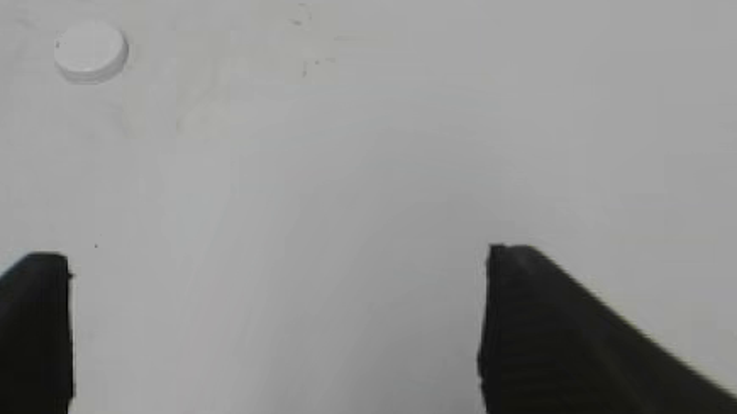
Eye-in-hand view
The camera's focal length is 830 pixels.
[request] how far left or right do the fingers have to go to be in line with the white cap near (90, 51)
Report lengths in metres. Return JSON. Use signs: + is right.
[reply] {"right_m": -0.10}
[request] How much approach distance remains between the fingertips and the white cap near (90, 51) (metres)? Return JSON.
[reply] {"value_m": 0.34}
